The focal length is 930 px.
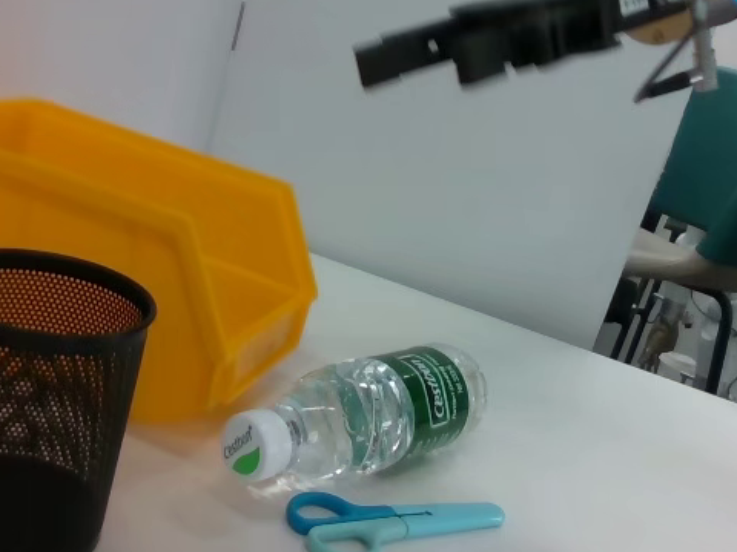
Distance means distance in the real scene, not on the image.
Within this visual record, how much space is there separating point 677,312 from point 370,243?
1.752 m

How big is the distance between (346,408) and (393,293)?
1.214 feet

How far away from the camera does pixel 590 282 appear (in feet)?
2.788

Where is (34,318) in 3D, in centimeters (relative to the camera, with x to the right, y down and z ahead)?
(-13.9, 1.8, 38.8)

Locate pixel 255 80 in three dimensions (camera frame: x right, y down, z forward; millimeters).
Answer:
(-106, -185, 878)

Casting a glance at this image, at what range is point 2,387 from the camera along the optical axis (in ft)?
1.061

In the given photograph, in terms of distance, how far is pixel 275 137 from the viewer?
88.7 cm

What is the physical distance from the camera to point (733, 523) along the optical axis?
57.8 cm

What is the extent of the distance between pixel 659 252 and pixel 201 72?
88.4 centimetres

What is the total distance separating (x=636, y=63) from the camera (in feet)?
2.620

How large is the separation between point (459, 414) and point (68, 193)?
0.240 metres

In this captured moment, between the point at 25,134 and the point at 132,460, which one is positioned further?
the point at 25,134

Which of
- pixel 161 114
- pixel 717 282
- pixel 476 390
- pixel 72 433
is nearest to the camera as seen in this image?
pixel 72 433

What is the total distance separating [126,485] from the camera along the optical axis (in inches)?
17.03

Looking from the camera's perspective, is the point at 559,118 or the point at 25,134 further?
the point at 559,118

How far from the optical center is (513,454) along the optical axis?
0.582 meters

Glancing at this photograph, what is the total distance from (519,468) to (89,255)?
0.281 m

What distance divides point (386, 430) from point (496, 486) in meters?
0.094

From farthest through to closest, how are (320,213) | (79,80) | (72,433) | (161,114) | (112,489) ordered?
(320,213), (161,114), (79,80), (112,489), (72,433)

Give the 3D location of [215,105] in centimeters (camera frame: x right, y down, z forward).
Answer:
(-14.6, -16.4, 88.6)

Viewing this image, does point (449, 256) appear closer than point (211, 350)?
No

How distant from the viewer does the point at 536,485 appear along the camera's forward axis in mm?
552

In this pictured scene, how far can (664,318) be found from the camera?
2466mm
